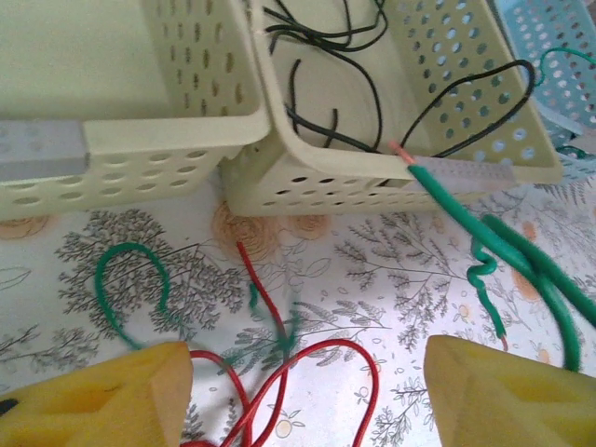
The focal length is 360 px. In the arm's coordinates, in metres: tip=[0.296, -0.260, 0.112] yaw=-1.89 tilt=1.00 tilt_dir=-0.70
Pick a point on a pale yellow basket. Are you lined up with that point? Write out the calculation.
Pale yellow basket: at (438, 42)
Spot straight below the gripper: (206, 374)
Gap right in the picture ≈ 0.155 m
Gap up in the picture ≈ 0.262 m
Picture right, in the arm's axes = (cos(yaw), sin(yaw)) = (cos(-1.89), sin(-1.89)) = (-0.314, -0.949)
Picture up, in the arm's axes = (-sin(yaw), cos(yaw)) = (0.949, -0.314)
Move = gap right × picture right + gap up × picture up = 0.155 × (-0.314, -0.949) + 0.262 × (0.949, -0.314) = (0.200, -0.229) m
Goal = tip + move = (0.296, -0.260) + (0.200, -0.229) = (0.496, -0.489) m
Length of the move = √(0.200² + (-0.229)²) = 0.304 m
Lined up (within 0.02 m)? 0.304 ≥ 0.02, so no
